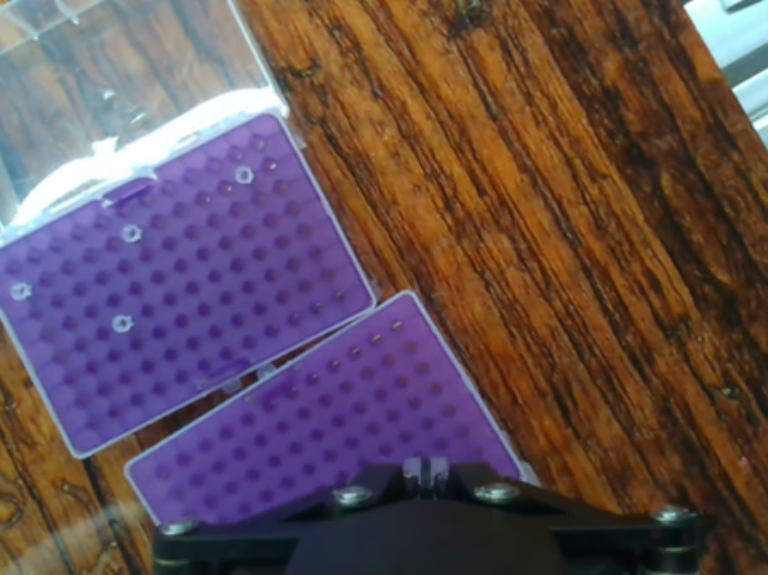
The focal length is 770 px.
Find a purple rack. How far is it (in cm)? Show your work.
Location: (181, 279)
Opposite edges: (23, 361), (326, 206)
Apparent size = √((326 − 23)² + (361 − 206)²) = 340 px
Actual size ≈ 12.2 cm
Depth = focal length × actual size / apparent size = 770 × 12.2 / 340 = 27.6 cm
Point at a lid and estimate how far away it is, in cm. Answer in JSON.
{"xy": [97, 75], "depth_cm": 31.8}
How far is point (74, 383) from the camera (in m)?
0.276
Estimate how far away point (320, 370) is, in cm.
27.4
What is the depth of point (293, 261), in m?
0.275
